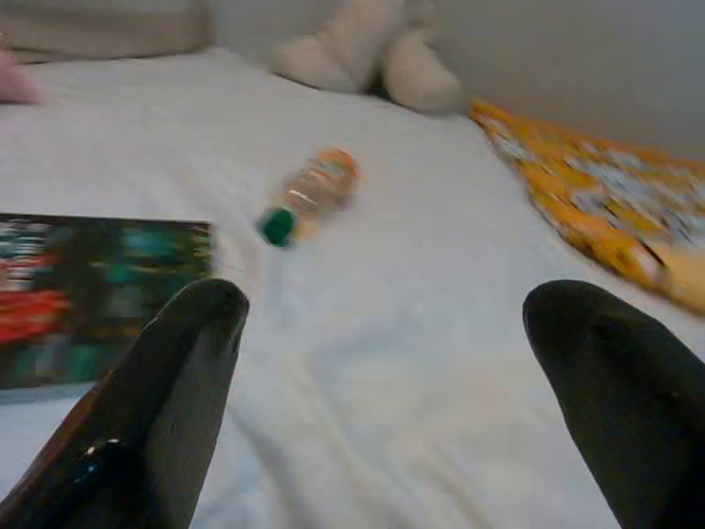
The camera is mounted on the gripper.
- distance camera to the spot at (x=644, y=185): 89.3 centimeters
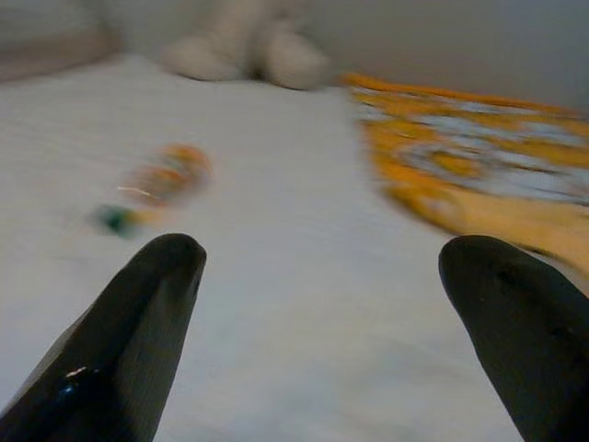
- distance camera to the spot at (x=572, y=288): 7.1 centimeters
